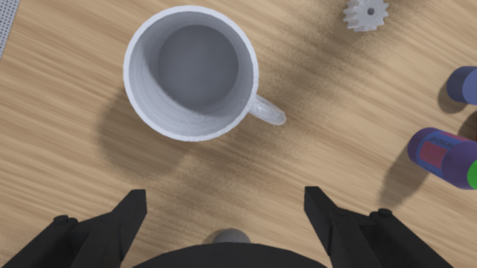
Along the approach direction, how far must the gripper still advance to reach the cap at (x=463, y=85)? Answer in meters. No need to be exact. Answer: 0.16 m.
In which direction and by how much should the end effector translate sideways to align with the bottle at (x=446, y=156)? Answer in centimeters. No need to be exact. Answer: 19 cm to the right.
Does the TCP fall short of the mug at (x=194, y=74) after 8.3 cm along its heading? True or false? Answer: True.
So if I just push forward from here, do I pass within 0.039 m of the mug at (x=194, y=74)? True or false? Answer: False.
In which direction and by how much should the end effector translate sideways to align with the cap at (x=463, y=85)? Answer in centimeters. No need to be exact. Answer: 22 cm to the right.
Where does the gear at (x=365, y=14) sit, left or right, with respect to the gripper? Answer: Right.
